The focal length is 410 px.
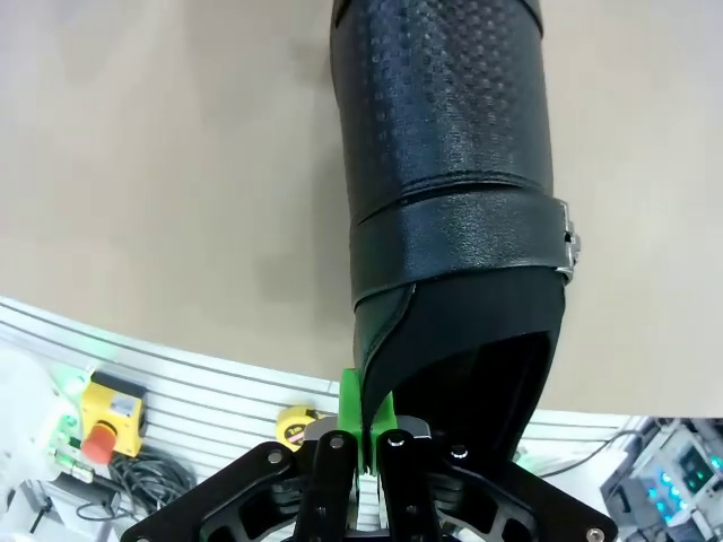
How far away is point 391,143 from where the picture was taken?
108 mm

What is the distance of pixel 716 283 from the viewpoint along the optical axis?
0.267m

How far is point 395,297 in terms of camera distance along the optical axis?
10.7 centimetres

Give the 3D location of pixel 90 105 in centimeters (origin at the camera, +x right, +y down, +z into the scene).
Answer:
(-15.5, -9.9, 18.4)

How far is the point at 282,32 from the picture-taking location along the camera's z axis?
0.180m

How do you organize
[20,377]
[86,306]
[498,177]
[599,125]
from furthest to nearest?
[20,377] → [86,306] → [599,125] → [498,177]

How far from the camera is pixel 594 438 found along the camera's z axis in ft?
1.776

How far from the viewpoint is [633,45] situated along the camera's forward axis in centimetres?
18.4

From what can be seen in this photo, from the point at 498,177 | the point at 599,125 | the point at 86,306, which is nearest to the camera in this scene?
the point at 498,177

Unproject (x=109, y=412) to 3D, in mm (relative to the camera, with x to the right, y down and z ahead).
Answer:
(-292, 156, 395)

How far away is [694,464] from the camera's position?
5.430 feet

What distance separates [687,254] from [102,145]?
16.35 inches

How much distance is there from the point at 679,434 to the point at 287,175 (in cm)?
274.1

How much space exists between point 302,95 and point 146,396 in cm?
43.0

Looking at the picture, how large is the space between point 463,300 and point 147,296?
0.216 metres

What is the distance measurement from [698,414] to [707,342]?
12.9cm

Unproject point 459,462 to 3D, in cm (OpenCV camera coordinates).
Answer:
(2.5, 4.7, 9.6)

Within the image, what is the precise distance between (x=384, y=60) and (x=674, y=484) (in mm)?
2756

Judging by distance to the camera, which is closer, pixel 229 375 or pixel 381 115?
pixel 381 115

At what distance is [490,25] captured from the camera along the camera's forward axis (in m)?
0.101

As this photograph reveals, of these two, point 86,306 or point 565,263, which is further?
point 86,306

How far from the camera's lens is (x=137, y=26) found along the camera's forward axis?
16.8 centimetres

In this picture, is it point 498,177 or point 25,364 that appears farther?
point 25,364
